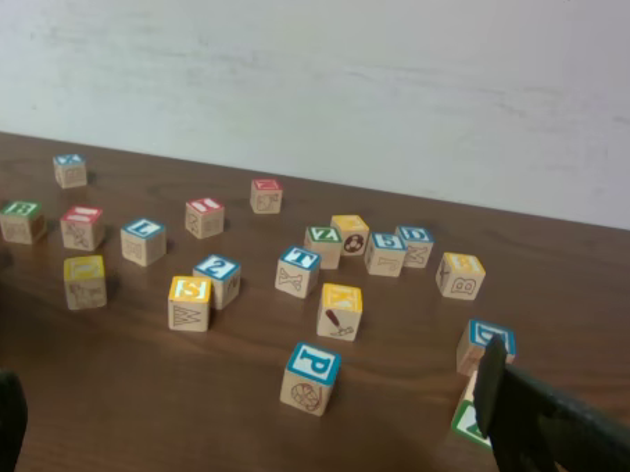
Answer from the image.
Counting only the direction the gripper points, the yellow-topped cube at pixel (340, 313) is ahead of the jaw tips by 218 millimeters.
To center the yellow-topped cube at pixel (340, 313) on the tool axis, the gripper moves 68 millimeters to the right and 116 millimeters down.
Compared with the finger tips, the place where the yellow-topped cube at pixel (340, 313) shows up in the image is higher.
